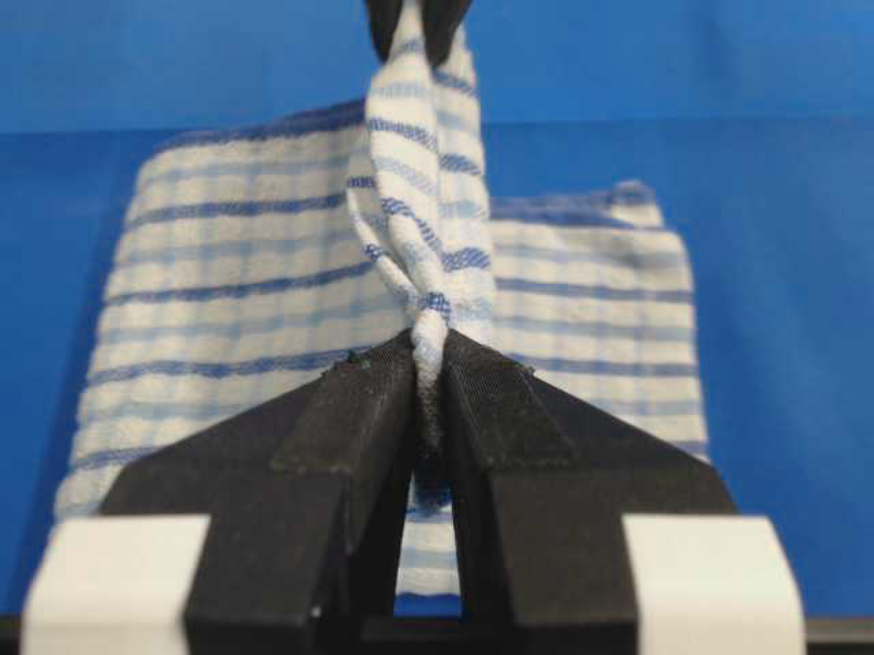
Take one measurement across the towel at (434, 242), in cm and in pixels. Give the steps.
True size ~ 18.6 cm
Opposite edges: (110, 276), (661, 219)
Size in the image = sqrt((661 - 110)**2 + (276 - 219)**2) = 554 px
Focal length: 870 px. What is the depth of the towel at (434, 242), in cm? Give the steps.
Distance from the camera = focal length * true size / size in the image = 870 * 18.6 / 554 = 29.2 cm
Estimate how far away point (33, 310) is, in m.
0.293
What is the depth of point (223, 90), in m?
0.337
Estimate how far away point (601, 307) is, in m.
0.282
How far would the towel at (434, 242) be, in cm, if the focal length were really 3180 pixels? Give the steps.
Distance from the camera = focal length * true size / size in the image = 3180 * 18.6 / 554 = 106.8 cm
